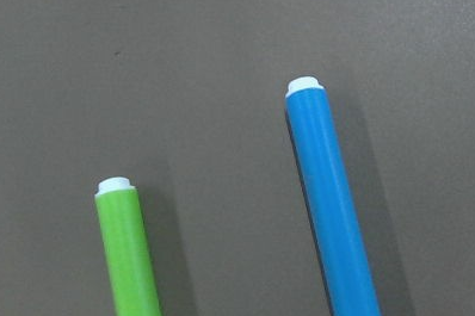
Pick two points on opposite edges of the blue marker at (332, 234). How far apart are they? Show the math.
Actual size ≈ 1.5 cm
Edge pixels: (316, 238), (358, 228)
Size in the image = √((358 - 316)² + (238 - 228)²) = 43 px
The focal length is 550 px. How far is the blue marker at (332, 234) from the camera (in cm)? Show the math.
Depth = focal length · actual size / size in the image = 550 · 1.5 / 43 = 19.2 cm
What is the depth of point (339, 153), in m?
0.204
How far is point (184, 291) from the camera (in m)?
0.208
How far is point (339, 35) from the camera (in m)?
0.225
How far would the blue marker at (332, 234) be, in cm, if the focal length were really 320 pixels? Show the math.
Depth = focal length · actual size / size in the image = 320 · 1.5 / 43 = 11.2 cm
